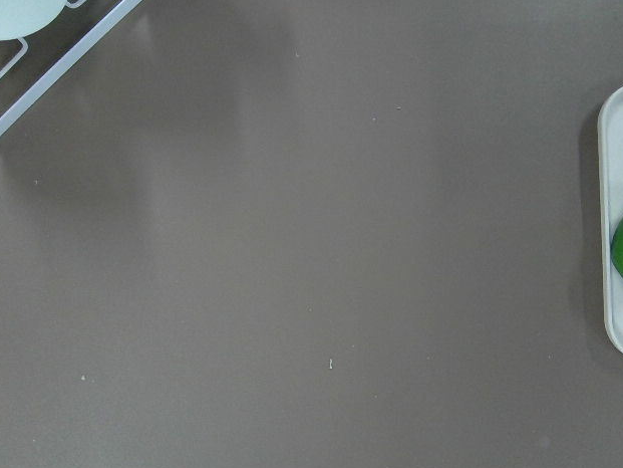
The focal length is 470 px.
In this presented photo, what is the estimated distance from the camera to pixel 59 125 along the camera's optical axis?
359 millimetres

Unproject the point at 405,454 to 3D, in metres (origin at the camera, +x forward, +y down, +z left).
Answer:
(0.358, 0.170, -0.073)

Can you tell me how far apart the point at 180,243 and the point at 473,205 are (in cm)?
23.1

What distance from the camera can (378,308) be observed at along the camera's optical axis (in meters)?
0.362

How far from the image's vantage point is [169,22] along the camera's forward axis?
1.199 feet

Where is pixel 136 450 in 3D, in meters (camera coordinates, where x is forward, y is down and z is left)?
(0.351, 0.163, 0.131)

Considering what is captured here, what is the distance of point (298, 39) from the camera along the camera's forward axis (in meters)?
0.369

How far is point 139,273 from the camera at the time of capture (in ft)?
1.170

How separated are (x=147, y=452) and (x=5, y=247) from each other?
18.9 centimetres

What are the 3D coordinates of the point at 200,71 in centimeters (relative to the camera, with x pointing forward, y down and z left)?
(36.5, -12.6, 8.7)

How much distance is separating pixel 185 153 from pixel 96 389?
0.191 metres

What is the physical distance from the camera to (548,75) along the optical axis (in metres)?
0.375

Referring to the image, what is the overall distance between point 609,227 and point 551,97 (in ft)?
0.369

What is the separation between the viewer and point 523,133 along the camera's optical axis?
0.373m

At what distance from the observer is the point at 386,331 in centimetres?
36.2

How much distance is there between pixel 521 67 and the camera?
37.5 cm

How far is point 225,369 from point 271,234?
108mm

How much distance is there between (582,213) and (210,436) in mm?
339
